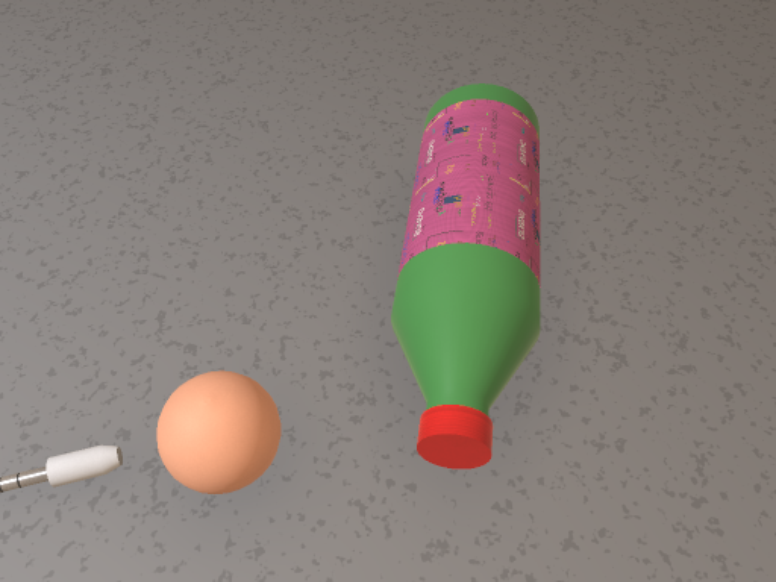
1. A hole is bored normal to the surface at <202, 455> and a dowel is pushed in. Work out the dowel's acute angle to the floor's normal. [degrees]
50
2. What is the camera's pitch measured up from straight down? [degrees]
40
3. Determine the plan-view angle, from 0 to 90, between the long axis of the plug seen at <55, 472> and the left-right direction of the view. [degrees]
16
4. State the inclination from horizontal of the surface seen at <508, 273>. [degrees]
28
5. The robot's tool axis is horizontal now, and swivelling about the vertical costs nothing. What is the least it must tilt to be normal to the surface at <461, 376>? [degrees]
63
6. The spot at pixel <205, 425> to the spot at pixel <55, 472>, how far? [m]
0.08
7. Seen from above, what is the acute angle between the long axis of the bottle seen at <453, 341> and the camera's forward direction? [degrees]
8
